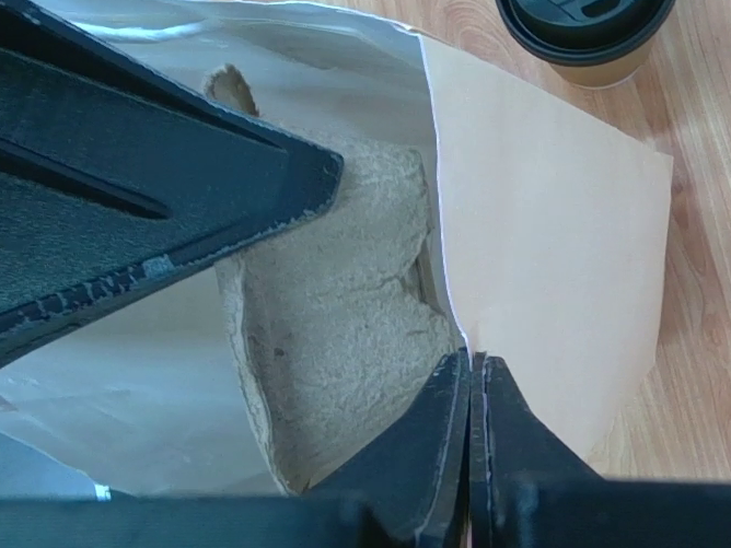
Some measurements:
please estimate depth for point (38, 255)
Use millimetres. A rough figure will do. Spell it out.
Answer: one hundred twenty-seven millimetres
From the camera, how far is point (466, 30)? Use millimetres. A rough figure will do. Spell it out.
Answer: four hundred forty-three millimetres
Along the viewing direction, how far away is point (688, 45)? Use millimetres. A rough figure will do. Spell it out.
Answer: three hundred ninety millimetres
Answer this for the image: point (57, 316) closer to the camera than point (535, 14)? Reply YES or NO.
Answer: YES
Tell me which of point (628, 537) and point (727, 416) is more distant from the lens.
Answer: point (727, 416)
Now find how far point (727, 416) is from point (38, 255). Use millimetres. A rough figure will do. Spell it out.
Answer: three hundred sixty-three millimetres
